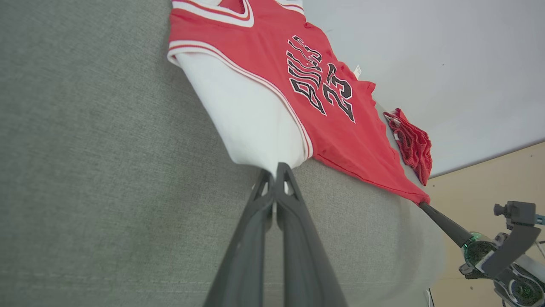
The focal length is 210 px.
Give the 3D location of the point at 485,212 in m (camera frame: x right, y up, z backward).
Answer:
(1.230, -0.381, -1.125)

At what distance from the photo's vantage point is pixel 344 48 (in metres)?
0.626

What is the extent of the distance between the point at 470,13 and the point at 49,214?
0.879 metres

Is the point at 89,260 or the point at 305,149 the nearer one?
the point at 89,260

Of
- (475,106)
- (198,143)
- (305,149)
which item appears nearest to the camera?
(198,143)

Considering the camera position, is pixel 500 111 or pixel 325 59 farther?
pixel 500 111

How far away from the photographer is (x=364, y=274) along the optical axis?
247mm

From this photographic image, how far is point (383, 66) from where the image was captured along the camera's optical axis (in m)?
0.676

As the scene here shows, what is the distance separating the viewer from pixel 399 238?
12.65 inches

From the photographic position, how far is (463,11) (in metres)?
0.530

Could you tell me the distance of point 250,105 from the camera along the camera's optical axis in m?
0.155

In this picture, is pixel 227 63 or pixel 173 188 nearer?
pixel 173 188

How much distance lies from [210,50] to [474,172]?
1714 millimetres

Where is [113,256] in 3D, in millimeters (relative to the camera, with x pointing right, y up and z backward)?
(-84, -59, -107)

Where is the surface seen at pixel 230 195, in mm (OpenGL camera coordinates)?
(-29, -36, -151)

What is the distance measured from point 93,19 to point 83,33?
0.013 m

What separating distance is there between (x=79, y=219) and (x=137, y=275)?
43mm

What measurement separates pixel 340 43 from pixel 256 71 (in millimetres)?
527

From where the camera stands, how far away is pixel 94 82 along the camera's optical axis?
11.5 centimetres

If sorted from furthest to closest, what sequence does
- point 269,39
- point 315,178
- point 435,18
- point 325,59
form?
1. point 435,18
2. point 325,59
3. point 269,39
4. point 315,178

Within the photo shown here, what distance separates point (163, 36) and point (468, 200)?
1727mm

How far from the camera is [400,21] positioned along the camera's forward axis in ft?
1.836

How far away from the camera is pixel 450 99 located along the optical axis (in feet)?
2.593
